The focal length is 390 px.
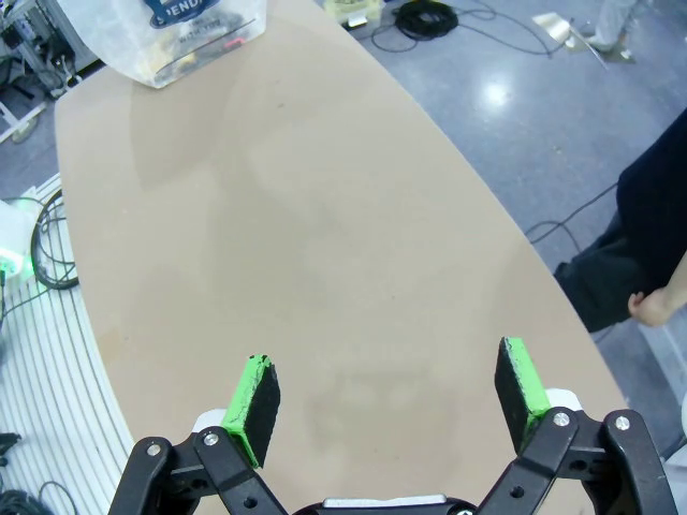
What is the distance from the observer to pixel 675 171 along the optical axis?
488 millimetres

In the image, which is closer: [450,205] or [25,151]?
[450,205]

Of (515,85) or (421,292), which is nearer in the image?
(421,292)

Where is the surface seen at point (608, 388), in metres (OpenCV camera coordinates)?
(0.372, 0.175, 0.441)

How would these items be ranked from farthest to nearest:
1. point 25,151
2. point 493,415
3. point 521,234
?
point 25,151 → point 521,234 → point 493,415

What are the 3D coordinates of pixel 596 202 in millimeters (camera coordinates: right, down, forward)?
(1214, -304, 1588)

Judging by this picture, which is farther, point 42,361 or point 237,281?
point 42,361

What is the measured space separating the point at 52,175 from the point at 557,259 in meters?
2.490

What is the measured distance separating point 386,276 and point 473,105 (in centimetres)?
161.0

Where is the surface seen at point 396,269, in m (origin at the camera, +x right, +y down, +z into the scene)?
(0.067, 0.006, 0.500)

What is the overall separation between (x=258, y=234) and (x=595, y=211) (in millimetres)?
1693

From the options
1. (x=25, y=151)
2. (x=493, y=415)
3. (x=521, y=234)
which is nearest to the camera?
(x=493, y=415)

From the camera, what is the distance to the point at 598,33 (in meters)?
1.884

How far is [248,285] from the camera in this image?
1.615 ft

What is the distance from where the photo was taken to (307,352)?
465 mm

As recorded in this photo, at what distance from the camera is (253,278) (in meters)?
0.495

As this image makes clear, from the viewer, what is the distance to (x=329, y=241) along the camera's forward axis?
0.513 metres

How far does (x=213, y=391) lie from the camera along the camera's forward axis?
0.447 meters

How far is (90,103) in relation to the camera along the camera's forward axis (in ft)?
2.007

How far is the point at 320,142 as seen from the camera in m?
0.569

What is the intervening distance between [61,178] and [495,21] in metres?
2.496

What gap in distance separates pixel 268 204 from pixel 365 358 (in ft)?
0.813

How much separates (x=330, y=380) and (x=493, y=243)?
0.940ft
